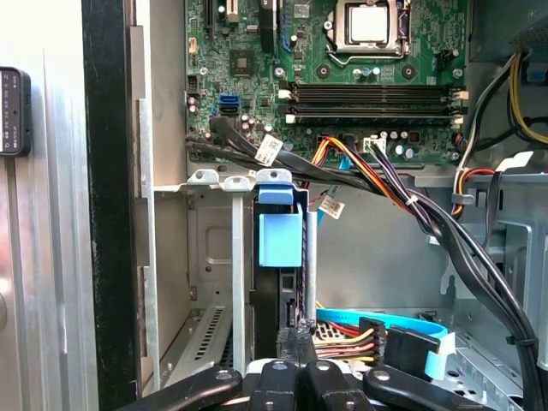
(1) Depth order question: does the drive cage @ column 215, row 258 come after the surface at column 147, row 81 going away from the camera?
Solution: yes
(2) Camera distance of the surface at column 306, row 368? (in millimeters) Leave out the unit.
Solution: 117
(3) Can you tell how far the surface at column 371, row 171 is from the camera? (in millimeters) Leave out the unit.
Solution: 252
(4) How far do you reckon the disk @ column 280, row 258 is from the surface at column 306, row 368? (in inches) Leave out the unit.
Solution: 2.4
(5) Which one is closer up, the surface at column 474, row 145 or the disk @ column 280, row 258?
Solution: disk @ column 280, row 258
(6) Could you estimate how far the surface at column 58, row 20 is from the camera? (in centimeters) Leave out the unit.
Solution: 30.9
